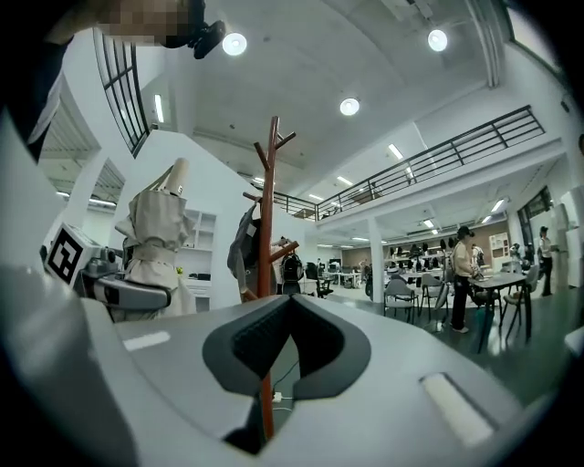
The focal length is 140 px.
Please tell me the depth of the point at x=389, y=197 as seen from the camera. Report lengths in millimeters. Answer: Estimated at 2883 mm.
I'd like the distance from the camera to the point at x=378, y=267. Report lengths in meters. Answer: I'd estimate 3.066 m.
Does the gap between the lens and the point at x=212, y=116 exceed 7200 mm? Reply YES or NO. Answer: NO
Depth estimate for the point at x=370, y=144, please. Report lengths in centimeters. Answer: Around 407.6 cm.
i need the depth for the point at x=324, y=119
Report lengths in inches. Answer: Roughly 145.0 in.
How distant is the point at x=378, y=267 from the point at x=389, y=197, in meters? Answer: About 1.748 m, straight-line.
